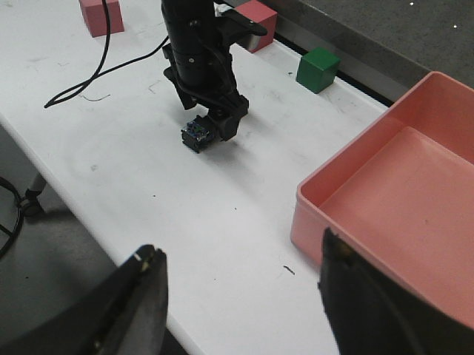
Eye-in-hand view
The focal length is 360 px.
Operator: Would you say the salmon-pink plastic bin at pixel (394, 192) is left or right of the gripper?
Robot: right
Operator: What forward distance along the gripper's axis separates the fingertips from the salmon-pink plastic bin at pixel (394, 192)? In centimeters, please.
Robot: 36.1
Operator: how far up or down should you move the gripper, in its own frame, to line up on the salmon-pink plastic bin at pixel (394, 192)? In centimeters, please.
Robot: 13.5 down
